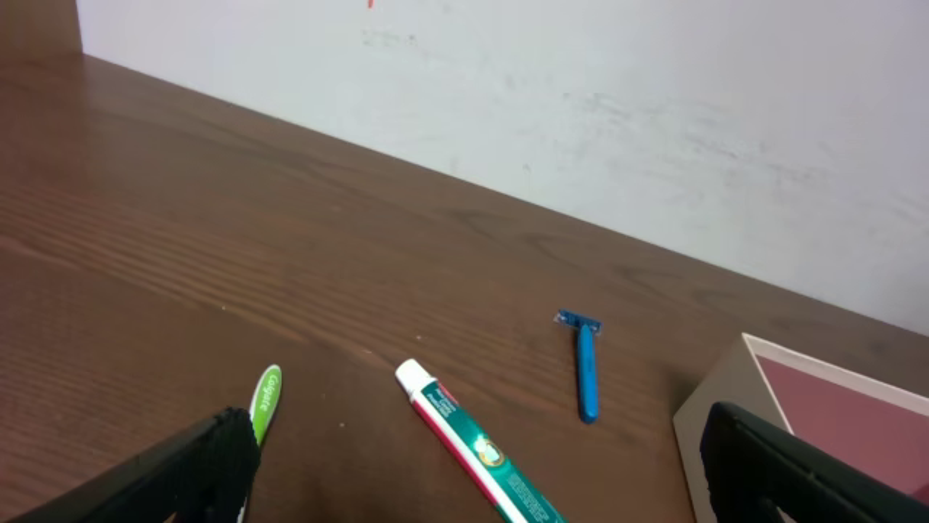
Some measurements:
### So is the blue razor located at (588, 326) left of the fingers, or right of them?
right

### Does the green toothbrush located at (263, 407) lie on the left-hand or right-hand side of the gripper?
left

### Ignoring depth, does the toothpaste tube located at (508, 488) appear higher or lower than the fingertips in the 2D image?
lower

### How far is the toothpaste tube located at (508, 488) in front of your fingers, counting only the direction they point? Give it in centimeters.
10.4 centimeters

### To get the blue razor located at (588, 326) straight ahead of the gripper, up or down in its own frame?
down

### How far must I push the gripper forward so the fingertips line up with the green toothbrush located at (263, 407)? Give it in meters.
0.124 meters

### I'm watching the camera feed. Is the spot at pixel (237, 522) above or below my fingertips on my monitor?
below

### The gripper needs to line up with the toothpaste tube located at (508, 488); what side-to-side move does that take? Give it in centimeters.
right: 2.2 centimeters

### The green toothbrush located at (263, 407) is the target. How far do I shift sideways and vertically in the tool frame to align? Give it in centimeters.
left: 11.1 centimeters, then down: 11.1 centimeters

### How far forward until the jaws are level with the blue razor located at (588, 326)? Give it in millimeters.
269 millimeters

